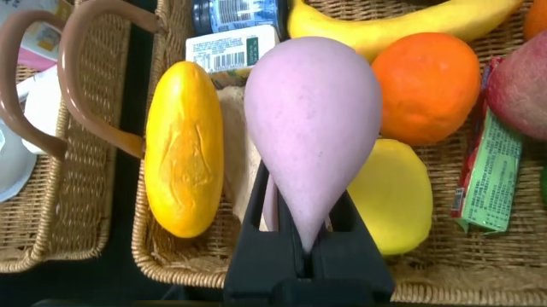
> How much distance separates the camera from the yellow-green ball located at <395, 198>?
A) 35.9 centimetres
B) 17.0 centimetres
B
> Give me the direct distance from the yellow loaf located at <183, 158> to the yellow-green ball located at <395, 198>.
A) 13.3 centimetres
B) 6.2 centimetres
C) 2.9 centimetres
A
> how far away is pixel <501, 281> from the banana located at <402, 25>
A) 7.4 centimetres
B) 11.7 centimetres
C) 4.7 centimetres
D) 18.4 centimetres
D
